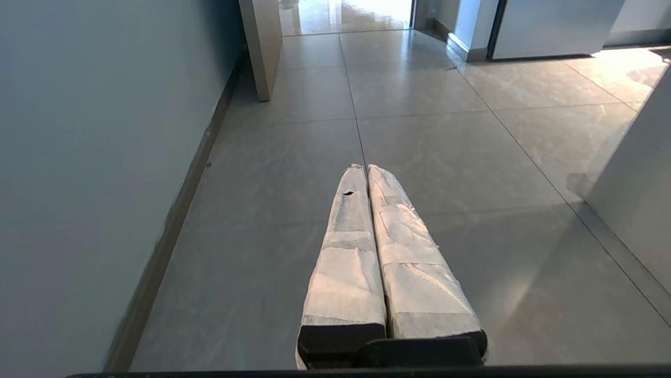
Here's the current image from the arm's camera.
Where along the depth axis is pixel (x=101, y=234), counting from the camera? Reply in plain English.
I'd say 2.3 ft.

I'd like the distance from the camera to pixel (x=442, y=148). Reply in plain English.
About 4.4 ft from the camera.

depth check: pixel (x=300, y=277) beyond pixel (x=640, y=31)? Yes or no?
no

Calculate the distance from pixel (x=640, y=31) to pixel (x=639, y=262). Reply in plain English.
My estimate is 6.2 ft.

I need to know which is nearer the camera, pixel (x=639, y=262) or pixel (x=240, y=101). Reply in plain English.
It looks like pixel (x=639, y=262) is nearer.

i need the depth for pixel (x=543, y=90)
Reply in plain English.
Roughly 5.5 ft.

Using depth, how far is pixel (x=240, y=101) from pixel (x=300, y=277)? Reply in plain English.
They're about 3.6 ft apart.

